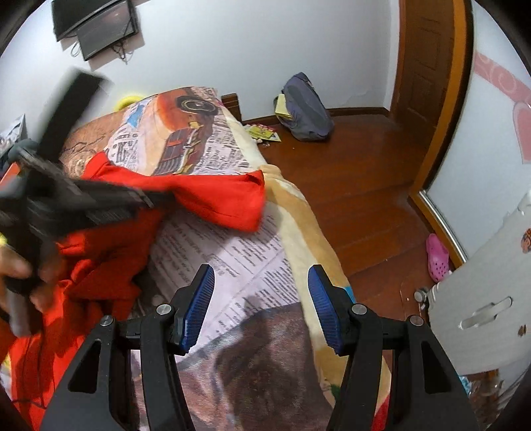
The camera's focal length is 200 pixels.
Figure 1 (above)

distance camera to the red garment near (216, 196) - 21.1 cm
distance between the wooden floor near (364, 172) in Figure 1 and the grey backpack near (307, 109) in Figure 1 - 54.5 cm
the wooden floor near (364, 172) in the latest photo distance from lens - 105.9 cm
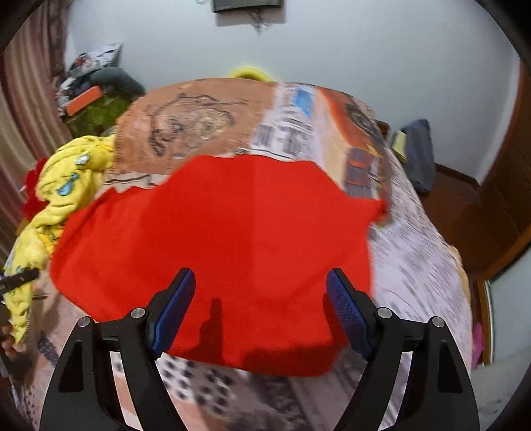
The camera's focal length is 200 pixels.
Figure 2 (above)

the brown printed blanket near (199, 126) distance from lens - 46.2 cm
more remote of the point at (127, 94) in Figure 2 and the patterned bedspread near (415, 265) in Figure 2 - The point at (127, 94) in Figure 2
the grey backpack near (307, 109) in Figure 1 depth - 115.8 cm
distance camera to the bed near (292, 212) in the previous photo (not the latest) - 26.6 cm
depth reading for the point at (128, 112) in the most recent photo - 43.9 cm
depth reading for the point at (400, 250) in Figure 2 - 21.1 cm
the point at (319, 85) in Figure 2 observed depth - 102.6 cm
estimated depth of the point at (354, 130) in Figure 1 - 136.7 cm
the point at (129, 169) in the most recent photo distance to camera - 44.4 cm
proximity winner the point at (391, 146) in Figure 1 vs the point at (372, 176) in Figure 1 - The point at (372, 176) in Figure 1
